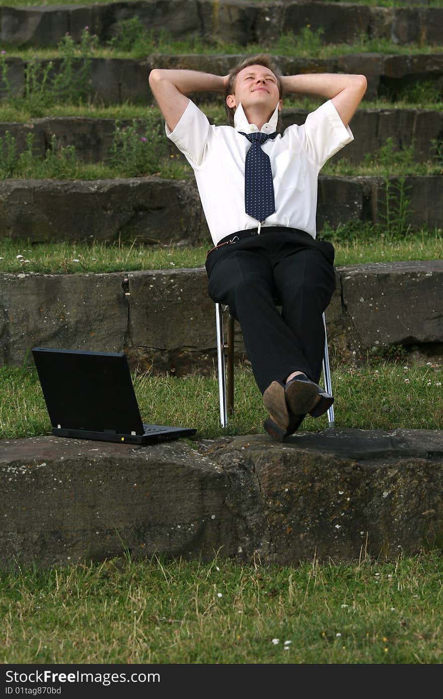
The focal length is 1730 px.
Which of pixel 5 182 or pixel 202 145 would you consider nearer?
pixel 202 145

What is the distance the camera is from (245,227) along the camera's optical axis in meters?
7.50

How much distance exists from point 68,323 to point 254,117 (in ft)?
6.42

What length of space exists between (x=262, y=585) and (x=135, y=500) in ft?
2.05

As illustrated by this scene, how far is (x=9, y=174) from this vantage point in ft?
40.1

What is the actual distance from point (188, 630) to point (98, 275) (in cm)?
414

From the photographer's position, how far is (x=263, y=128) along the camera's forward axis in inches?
316

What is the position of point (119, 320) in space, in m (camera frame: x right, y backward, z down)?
(-0.56, -9.46, -0.16)

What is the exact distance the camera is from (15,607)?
586cm

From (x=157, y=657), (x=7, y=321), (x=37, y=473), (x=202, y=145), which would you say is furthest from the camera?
(x=7, y=321)

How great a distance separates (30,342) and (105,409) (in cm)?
280

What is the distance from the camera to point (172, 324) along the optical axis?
31.2ft

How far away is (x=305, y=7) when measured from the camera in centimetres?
1870

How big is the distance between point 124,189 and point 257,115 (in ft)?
12.0

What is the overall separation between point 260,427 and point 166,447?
814mm

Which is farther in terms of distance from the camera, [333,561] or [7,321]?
[7,321]

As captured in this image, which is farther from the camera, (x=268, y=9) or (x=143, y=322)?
(x=268, y=9)

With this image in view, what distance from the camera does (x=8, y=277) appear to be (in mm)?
9344

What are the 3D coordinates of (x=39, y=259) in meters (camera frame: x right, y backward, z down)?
(-1.07, -10.12, -0.53)

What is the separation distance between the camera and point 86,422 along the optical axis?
6.85 meters

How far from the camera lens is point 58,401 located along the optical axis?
6.87 m

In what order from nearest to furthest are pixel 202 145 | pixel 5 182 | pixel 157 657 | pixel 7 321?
pixel 157 657
pixel 202 145
pixel 7 321
pixel 5 182
